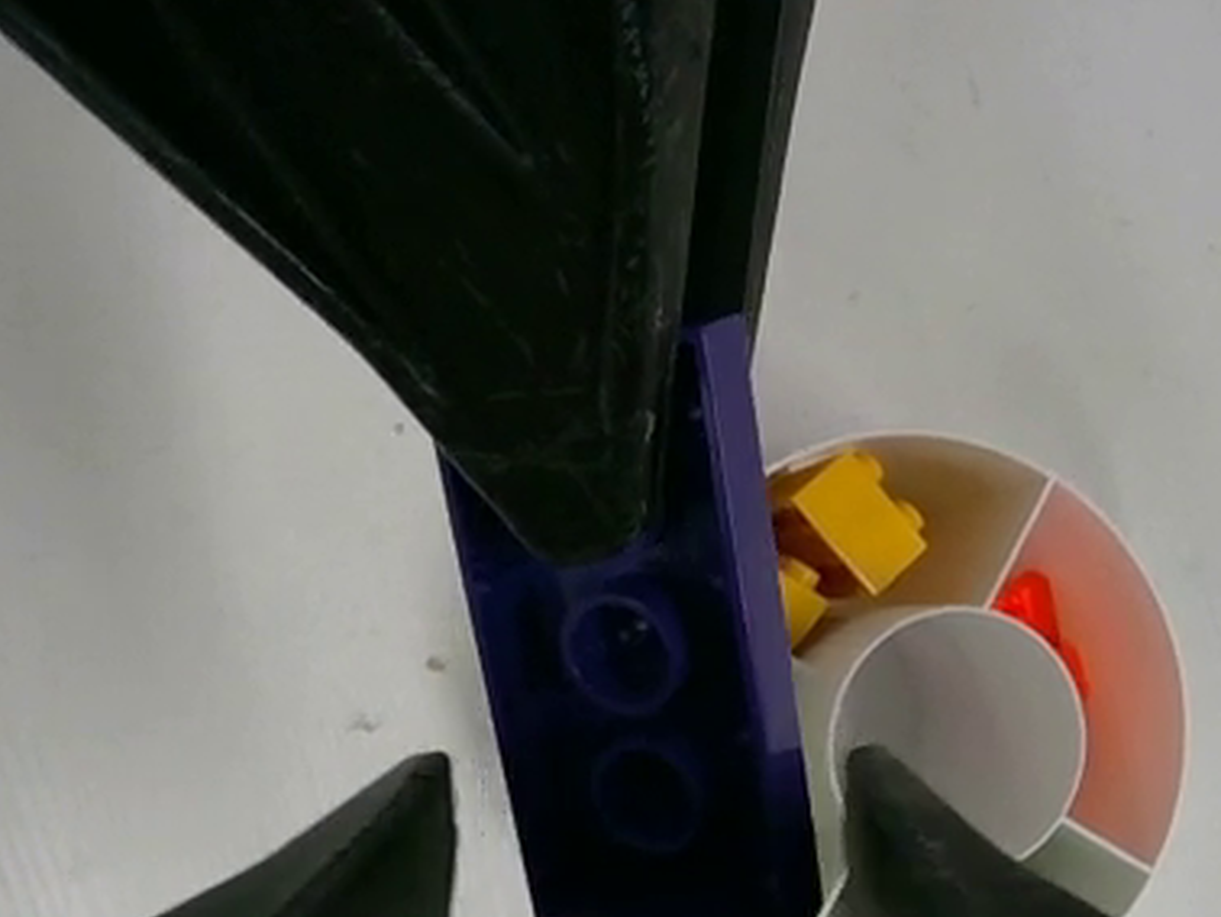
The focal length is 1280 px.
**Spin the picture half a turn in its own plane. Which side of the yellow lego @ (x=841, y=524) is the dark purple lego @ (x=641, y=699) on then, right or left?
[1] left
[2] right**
[2]

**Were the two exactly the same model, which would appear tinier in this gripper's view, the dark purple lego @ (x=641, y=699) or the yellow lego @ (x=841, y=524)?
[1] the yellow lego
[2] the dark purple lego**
[1]

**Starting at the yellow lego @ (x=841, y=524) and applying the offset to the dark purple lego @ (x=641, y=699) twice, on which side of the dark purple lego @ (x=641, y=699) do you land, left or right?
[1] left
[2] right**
[1]

